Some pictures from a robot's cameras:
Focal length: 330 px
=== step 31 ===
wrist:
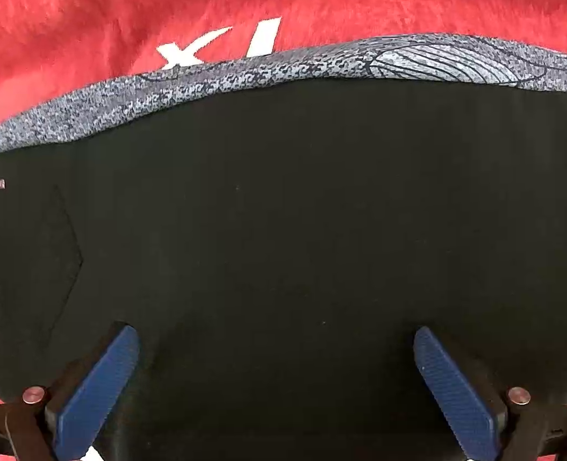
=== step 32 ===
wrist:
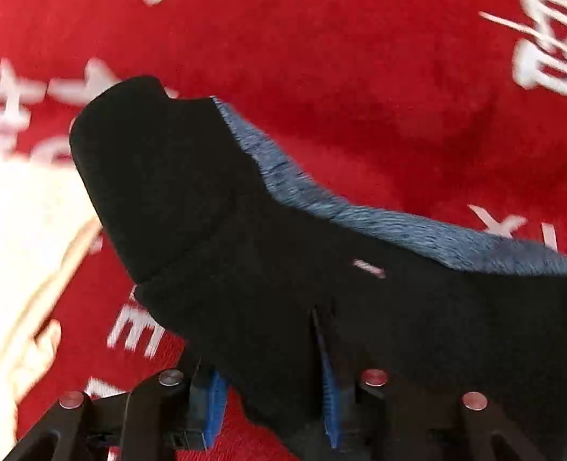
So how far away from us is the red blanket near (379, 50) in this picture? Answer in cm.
approximately 24.6 cm
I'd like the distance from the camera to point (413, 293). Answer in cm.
approximately 18.5 cm
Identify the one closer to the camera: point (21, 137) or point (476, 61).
point (476, 61)
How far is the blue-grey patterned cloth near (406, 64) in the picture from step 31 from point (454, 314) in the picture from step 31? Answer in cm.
approximately 12.4 cm
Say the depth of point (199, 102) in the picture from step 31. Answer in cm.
approximately 16.8 cm
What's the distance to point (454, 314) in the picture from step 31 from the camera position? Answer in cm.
approximately 12.1 cm
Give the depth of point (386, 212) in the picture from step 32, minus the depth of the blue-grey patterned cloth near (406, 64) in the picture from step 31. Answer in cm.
8.8 cm
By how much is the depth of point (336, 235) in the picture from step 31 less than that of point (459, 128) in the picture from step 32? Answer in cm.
13.3 cm
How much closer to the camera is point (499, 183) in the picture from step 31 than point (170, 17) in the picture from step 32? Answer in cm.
12.9 cm
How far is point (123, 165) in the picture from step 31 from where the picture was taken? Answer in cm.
approximately 16.7 cm
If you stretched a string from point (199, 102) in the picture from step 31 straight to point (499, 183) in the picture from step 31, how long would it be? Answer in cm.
approximately 16.1 cm
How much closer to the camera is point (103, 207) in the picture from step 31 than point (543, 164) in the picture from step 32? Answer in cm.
9.8 cm
